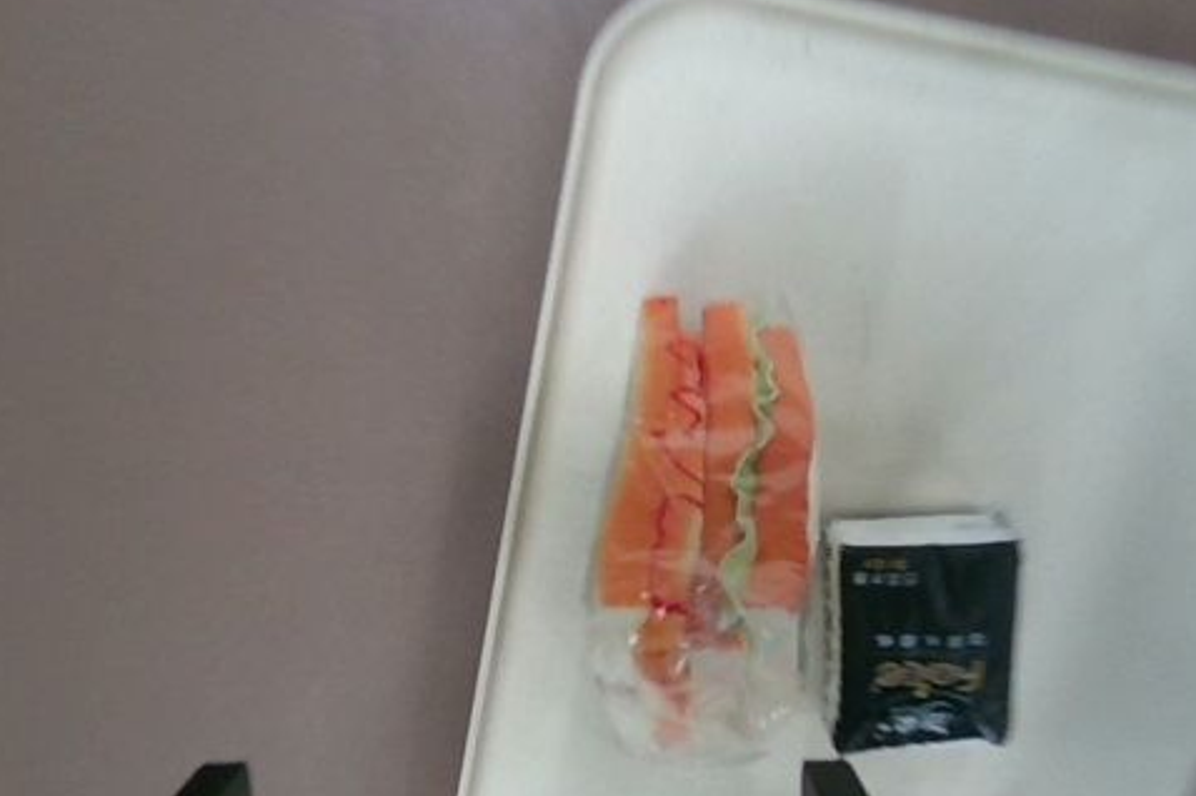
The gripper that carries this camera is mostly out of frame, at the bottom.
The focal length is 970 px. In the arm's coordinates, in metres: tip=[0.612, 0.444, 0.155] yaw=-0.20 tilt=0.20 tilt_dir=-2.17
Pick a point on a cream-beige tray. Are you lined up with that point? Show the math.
Cream-beige tray: at (1037, 216)
Where the gripper would land: (605, 464)
Gap right in the picture: about 0.123 m
Gap up in the picture: about 0.073 m
Picture right, in the arm's axes = (cos(yaw), sin(yaw)) = (cos(-0.20), sin(-0.20)) = (0.980, -0.199)
Picture up, in the arm's axes = (-sin(yaw), cos(yaw)) = (0.199, 0.980)
Move = gap right * picture right + gap up * picture up = 0.123 * (0.980, -0.199) + 0.073 * (0.199, 0.980) = (0.135, 0.047) m
Target = tip + move = (0.612, 0.444) + (0.135, 0.047) = (0.747, 0.491) m
Length of the move = sqrt(0.135^2 + 0.047^2) = 0.143 m
Lined up (within 0.02 m)? 0.143 >= 0.02, so no
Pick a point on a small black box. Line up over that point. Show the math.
Small black box: at (917, 627)
Where the gripper would land: (605, 464)
Gap right in the picture: about 0.092 m
Gap up in the picture: about -0.040 m
Picture right, in the arm's axes = (cos(yaw), sin(yaw)) = (cos(-0.20), sin(-0.20)) = (0.980, -0.199)
Picture up, in the arm's axes = (-sin(yaw), cos(yaw)) = (0.199, 0.980)
Move = gap right * picture right + gap up * picture up = 0.092 * (0.980, -0.199) + (-0.040) * (0.199, 0.980) = (0.082, -0.058) m
Target = tip + move = (0.612, 0.444) + (0.082, -0.058) = (0.694, 0.386) m
Length of the move = sqrt(0.082^2 + (-0.058)^2) = 0.100 m
Lined up before the move (within 0.02 m)? 0.100 >= 0.02, so no
